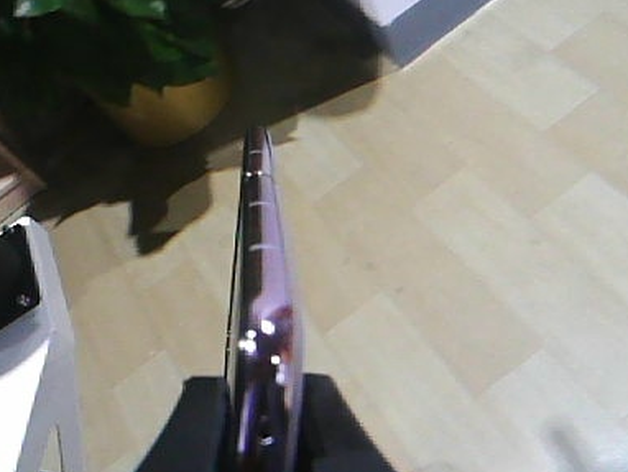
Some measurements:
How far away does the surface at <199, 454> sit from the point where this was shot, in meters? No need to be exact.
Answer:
Approximately 0.09 m
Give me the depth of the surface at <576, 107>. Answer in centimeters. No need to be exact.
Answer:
Approximately 142 cm
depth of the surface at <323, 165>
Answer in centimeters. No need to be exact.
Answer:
Approximately 157 cm
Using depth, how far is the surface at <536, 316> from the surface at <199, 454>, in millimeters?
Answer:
Approximately 1200 mm
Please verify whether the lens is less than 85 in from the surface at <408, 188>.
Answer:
Yep
